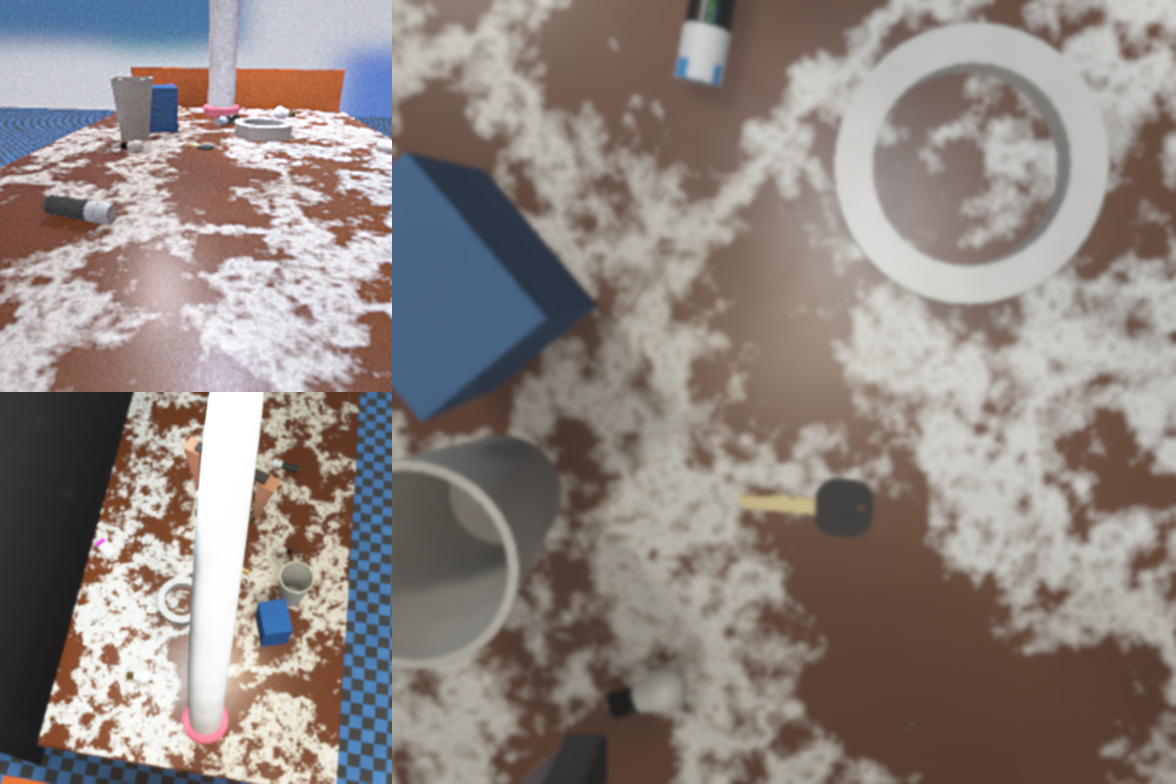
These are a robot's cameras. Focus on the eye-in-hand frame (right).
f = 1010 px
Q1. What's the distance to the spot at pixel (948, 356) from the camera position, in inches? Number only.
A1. 16.4

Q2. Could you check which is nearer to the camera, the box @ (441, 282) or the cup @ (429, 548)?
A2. box

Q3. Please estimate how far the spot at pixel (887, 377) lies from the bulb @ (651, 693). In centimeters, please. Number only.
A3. 16.5

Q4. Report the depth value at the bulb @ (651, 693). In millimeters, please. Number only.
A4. 422

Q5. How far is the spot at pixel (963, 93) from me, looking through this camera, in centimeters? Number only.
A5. 40.1

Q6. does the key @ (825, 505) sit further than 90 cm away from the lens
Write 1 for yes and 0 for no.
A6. 0

